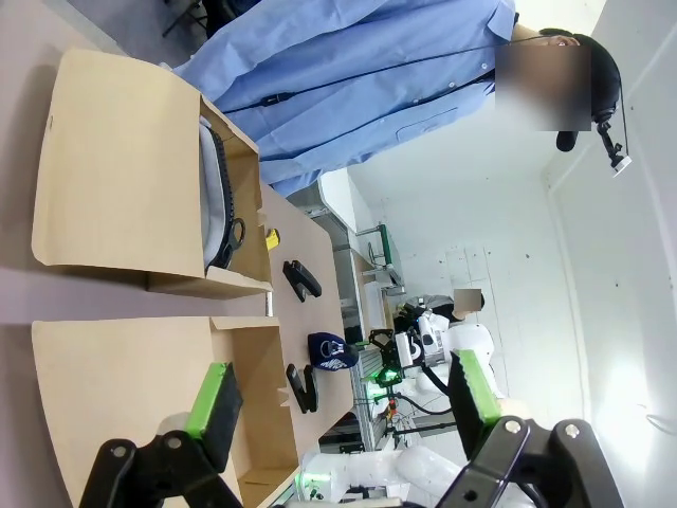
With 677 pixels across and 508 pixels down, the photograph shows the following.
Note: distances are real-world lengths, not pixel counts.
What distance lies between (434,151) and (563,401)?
277.1 centimetres

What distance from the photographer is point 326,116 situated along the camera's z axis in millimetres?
717

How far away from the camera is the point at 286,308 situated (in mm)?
802

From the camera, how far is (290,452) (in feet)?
1.751

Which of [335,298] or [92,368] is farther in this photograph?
[335,298]

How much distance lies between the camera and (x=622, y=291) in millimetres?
2571

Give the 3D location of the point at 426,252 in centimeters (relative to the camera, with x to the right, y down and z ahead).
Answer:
(89.8, -7.4, 382.5)

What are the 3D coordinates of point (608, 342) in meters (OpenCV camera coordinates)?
(2.437, 0.744, 2.803)

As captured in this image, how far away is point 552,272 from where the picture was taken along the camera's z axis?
11.520 feet

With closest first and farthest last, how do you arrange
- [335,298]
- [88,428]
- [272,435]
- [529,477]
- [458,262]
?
[529,477]
[88,428]
[272,435]
[335,298]
[458,262]

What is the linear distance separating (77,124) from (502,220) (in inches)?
156.36

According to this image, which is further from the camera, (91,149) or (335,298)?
(335,298)

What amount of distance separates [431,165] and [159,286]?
11.234ft

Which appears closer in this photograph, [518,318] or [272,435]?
[272,435]

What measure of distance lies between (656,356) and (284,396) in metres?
2.957

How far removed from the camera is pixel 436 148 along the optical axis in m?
3.278

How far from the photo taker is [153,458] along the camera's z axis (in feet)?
0.282

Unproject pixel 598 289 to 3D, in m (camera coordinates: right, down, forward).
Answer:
(2.385, 0.273, 2.959)

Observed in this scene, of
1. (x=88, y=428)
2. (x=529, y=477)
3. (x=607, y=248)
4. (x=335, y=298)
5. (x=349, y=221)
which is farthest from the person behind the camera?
(x=607, y=248)

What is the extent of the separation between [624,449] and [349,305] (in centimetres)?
285.4

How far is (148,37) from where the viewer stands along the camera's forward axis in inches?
61.55

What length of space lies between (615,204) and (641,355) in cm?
123.7

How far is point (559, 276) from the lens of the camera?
3.484 m
